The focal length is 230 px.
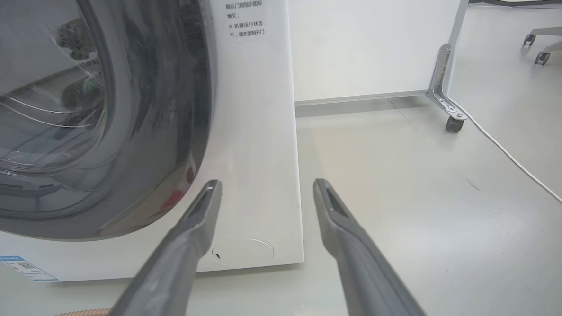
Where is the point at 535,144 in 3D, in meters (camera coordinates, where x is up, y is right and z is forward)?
(0.045, 0.794, 0.711)

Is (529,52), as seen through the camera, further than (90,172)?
Yes

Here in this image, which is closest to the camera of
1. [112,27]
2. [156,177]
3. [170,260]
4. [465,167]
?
[170,260]

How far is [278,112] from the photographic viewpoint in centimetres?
26.7

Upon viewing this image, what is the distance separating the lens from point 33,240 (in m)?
0.378

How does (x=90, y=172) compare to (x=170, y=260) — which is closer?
(x=170, y=260)

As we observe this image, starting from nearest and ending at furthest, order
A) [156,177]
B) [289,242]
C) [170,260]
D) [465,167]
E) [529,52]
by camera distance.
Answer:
[170,260] → [156,177] → [289,242] → [465,167] → [529,52]

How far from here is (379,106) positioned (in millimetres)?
1081

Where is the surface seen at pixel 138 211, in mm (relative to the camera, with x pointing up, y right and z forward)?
(-70, -186, 290)

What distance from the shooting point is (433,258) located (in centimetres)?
46.9

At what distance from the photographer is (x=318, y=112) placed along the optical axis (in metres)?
1.106

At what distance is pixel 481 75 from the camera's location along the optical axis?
119.1cm

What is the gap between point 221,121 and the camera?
0.876 ft

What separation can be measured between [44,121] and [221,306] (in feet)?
1.394

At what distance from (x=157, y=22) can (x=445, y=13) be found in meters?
0.939

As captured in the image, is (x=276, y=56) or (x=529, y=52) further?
(x=529, y=52)

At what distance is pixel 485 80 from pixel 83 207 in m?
1.570

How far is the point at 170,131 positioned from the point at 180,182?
2.56 inches

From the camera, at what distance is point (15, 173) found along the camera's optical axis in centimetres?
27.7

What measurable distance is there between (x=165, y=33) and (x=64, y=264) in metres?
0.537

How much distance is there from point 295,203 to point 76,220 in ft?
1.022

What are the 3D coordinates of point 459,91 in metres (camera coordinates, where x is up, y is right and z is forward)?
(0.299, 0.801, 1.071)

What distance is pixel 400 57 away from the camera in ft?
2.828
